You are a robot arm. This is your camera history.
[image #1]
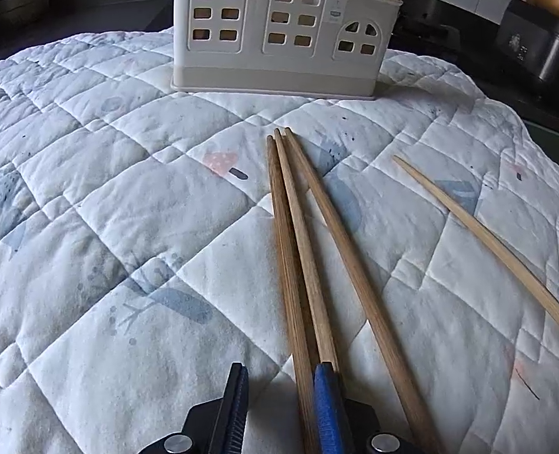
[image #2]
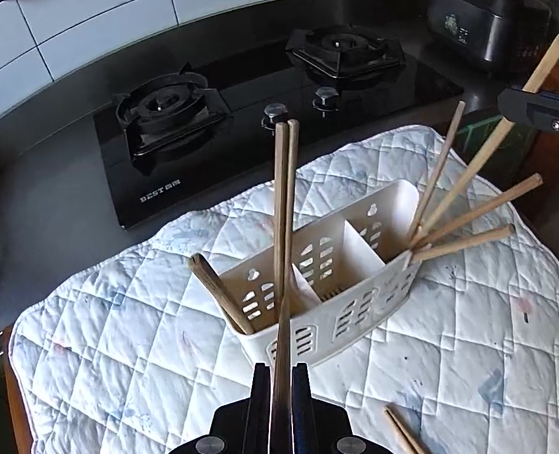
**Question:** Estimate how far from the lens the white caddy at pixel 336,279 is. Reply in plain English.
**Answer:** The camera is 14.8 in from the white caddy at pixel 336,279.

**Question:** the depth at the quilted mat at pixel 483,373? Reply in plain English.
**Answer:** Its depth is about 13.1 in.

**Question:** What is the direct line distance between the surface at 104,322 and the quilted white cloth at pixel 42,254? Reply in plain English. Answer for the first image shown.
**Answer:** Estimated: 2.3 in.

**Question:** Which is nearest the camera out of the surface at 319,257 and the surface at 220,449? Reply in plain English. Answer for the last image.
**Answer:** Pretty sure it's the surface at 220,449.

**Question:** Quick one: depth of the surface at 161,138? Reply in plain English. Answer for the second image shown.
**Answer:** It's roughly 25.5 in from the lens.

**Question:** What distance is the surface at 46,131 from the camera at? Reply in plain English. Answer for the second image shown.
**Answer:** Maybe 30.0 in.

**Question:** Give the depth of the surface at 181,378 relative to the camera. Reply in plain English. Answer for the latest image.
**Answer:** It's 14.4 in away.

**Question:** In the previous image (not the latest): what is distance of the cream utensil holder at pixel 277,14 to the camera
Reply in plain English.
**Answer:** Maybe 10.4 in.

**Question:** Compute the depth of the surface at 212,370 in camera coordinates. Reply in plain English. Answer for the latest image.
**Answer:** Approximately 14.5 in.

